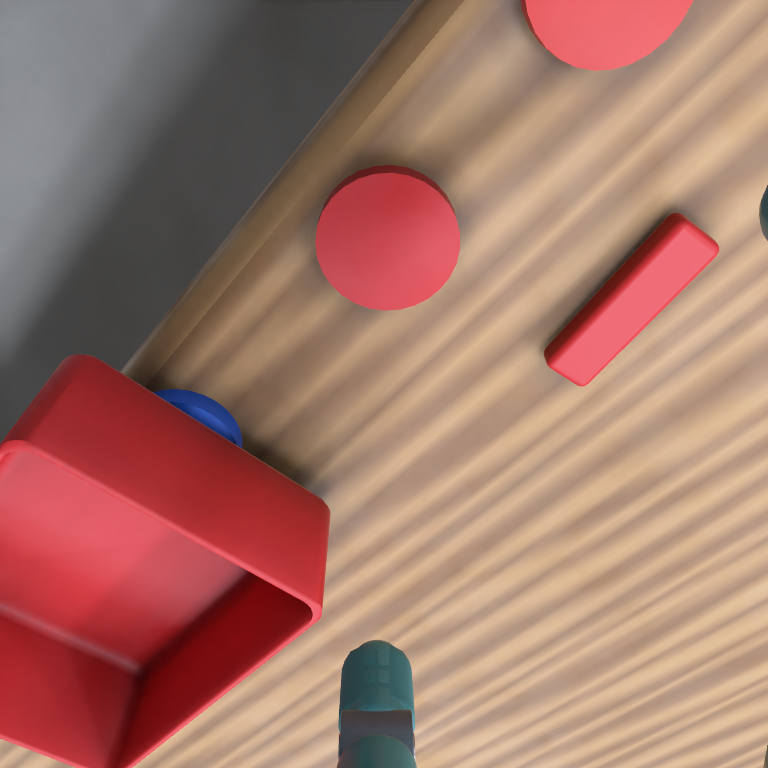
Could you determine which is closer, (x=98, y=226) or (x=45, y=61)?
(x=45, y=61)

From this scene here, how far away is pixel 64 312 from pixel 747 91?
106.9 cm

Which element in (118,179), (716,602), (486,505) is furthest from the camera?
(118,179)

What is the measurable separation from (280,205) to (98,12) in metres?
0.82

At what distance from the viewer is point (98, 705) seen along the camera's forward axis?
29.3 centimetres

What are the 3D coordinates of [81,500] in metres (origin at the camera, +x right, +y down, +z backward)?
(-0.113, 0.044, -0.259)

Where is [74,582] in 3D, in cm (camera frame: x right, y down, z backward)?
(-12.7, 8.1, -28.4)

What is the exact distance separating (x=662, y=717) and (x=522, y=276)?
0.27 meters

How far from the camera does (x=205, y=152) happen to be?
0.95 metres

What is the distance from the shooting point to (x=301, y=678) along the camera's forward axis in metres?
0.34

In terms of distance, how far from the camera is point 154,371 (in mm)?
247

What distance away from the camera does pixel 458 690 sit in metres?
0.35

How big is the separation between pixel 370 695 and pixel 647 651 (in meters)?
0.22

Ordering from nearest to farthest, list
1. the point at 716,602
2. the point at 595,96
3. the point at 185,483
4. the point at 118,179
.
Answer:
the point at 595,96
the point at 185,483
the point at 716,602
the point at 118,179

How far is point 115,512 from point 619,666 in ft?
0.81

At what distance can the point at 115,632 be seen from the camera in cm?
30.1

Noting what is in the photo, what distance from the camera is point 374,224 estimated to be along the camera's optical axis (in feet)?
0.67

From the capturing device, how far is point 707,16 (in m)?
0.18

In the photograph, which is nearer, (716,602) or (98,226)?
(716,602)

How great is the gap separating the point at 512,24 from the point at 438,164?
0.135 feet

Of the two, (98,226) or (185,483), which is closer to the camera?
(185,483)

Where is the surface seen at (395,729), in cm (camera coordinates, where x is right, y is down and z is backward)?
(0.3, 7.7, -15.3)

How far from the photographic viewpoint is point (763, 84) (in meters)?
0.19
